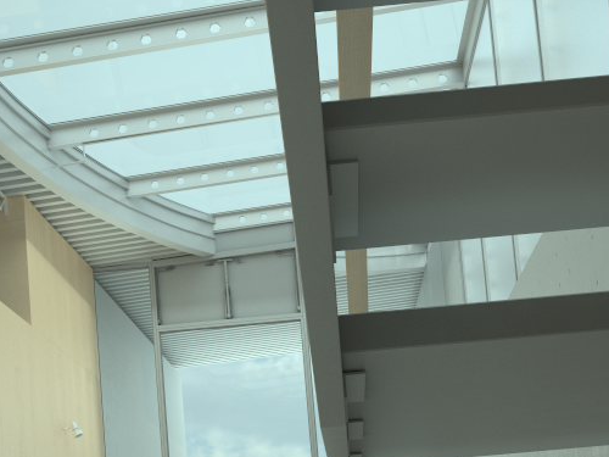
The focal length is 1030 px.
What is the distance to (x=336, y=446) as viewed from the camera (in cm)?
220

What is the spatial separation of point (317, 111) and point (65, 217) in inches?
456

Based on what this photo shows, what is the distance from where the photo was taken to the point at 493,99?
1.41 m

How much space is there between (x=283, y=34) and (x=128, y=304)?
13303mm

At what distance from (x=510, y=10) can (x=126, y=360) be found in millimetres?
7496

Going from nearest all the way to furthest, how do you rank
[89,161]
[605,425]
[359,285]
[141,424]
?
1. [605,425]
2. [359,285]
3. [89,161]
4. [141,424]

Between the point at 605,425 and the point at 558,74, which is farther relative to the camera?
the point at 558,74

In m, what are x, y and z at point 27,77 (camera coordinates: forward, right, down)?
(10.26, -2.55, -1.32)

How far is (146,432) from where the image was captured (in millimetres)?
13640

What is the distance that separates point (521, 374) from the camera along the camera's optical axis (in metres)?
2.15

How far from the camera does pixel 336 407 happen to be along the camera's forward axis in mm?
1873

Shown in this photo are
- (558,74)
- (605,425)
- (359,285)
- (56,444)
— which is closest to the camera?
(605,425)

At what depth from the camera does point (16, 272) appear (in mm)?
11303

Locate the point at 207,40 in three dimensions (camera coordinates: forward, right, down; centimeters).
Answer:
(965, -83, -154)

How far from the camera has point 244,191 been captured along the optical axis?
13878 millimetres

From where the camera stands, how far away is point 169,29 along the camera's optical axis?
31.7 feet

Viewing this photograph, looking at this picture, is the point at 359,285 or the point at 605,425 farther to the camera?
the point at 359,285

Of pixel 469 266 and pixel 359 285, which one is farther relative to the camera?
pixel 469 266

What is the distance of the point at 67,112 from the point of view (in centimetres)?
1106

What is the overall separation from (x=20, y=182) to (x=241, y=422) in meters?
4.31

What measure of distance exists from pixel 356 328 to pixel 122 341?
1255cm

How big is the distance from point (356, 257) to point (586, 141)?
244cm

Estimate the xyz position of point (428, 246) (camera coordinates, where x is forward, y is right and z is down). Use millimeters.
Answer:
(14293, 1661, 256)
